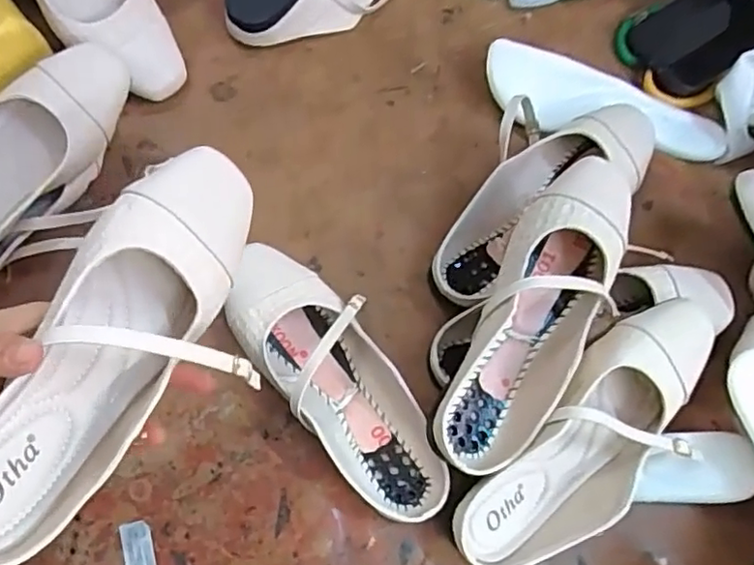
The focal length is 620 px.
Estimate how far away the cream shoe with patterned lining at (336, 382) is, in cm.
44.9
